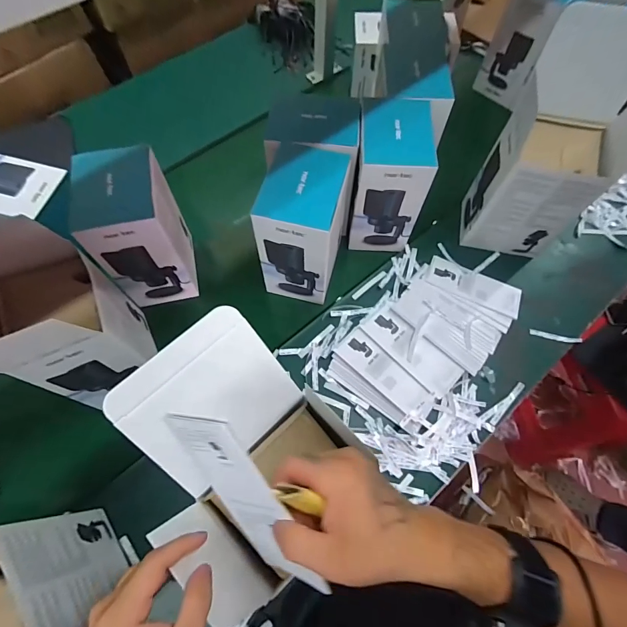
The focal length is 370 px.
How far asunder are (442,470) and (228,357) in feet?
1.38

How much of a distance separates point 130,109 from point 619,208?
1165 mm

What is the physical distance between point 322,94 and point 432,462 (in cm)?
96.0

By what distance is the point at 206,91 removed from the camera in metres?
0.99

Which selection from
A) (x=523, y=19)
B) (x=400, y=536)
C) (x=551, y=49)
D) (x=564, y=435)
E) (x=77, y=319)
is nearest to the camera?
(x=400, y=536)

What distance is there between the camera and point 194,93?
3.228 ft

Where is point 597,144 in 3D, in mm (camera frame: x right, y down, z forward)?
(441, -262, 577)

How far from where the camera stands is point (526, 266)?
2.452 feet

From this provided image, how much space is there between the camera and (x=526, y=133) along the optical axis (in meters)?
0.54

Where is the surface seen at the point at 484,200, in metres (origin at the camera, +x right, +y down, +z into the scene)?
(0.308, -0.203, 0.668)

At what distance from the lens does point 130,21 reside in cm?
95.4

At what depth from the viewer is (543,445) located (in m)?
1.23

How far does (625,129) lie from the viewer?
54.2 cm

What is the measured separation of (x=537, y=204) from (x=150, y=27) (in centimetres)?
106.8

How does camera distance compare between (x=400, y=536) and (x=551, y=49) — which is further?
(x=551, y=49)

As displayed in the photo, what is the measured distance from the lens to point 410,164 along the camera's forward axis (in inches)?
22.39

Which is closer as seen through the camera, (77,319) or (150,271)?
(77,319)

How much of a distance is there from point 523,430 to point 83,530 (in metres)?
1.28

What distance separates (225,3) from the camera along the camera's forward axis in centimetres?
106.1

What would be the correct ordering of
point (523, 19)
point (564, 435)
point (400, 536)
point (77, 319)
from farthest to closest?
point (564, 435) > point (523, 19) > point (77, 319) > point (400, 536)

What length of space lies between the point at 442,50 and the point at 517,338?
55.0cm

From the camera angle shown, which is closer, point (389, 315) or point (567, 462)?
point (389, 315)

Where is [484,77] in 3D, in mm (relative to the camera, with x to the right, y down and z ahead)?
(430, -593, 932)
